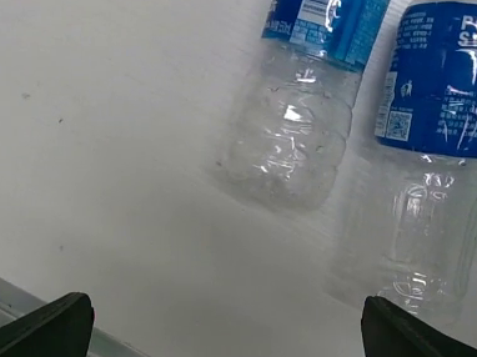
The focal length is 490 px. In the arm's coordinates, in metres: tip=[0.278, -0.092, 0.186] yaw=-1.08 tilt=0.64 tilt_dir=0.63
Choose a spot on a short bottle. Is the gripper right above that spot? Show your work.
Short bottle: pixel (452, 80)
Spot straight below the gripper: (263, 209)
Gap right in the picture ≈ 0.092 m
Gap up in the picture ≈ 0.073 m
Picture right, in the arm's axes = (cos(yaw), sin(yaw)) = (cos(-1.08), sin(-1.08)) = (0.471, -0.882)
Picture up, in the arm's axes = (-sin(yaw), cos(yaw)) = (0.882, 0.471)
Move = gap right · picture right + gap up · picture up = 0.092 · (0.471, -0.882) + 0.073 · (0.882, 0.471) = (0.108, -0.047) m
New position = tip + move = (0.278, -0.092) + (0.108, -0.047) = (0.386, -0.139) m
Length of the move = √(0.108² + (-0.047)²) = 0.118 m
Lined up (within 0.02 m)? 0.118 ≥ 0.02, so no
